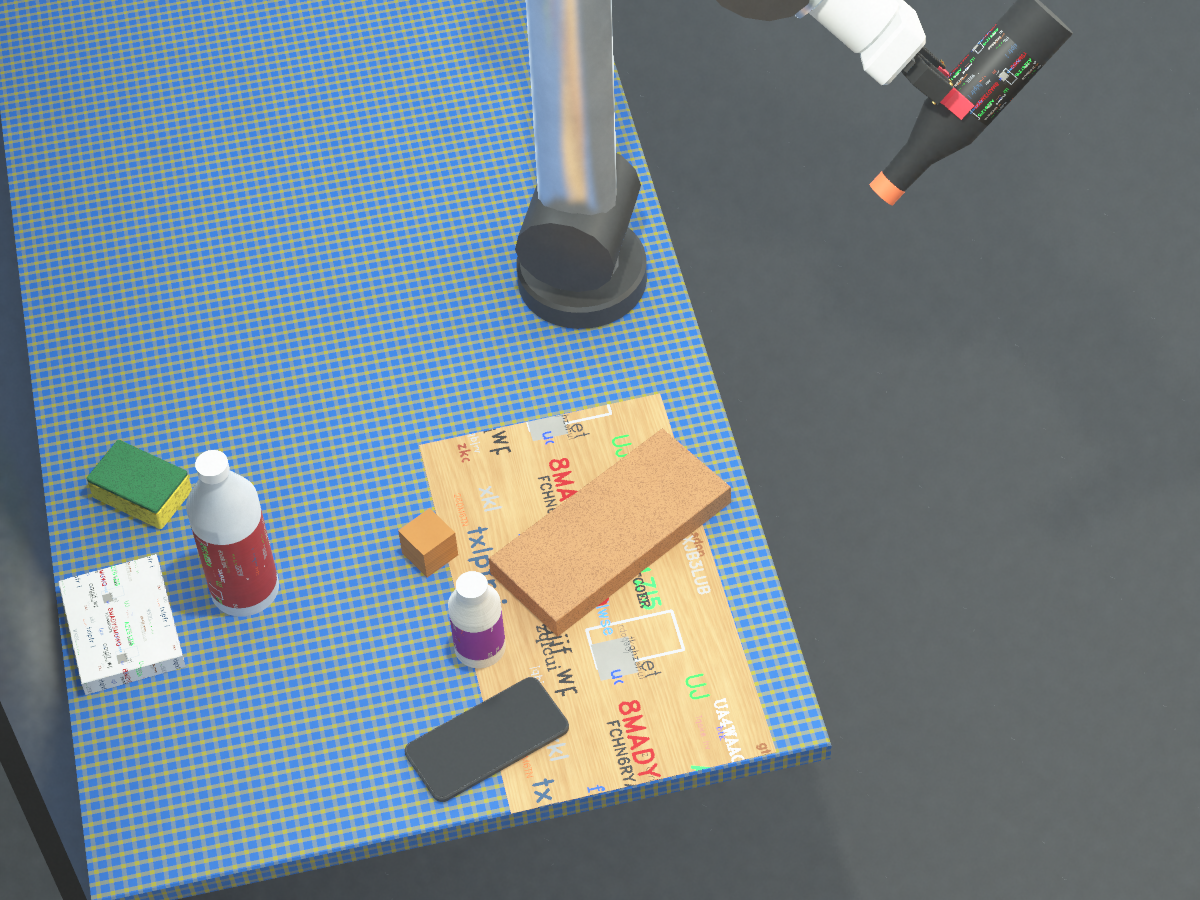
* **depth reading for the bottle near column 982, row 87:** 2.38 meters.
* **which farther pixel column 695, row 815 or the box near column 121, row 624:** Pixel column 695, row 815.
* **farther from camera (pixel column 907, row 75 vs pixel column 258, row 350):** Pixel column 258, row 350.
* **the block near column 428, row 542 camera depth:** 2.53 meters.
* **camera-to-sponge near column 139, row 484 distance:** 2.59 meters.
* **pixel column 565, row 136 observed depth:** 2.54 meters.
* **range to pixel column 761, row 496:** 3.49 meters.
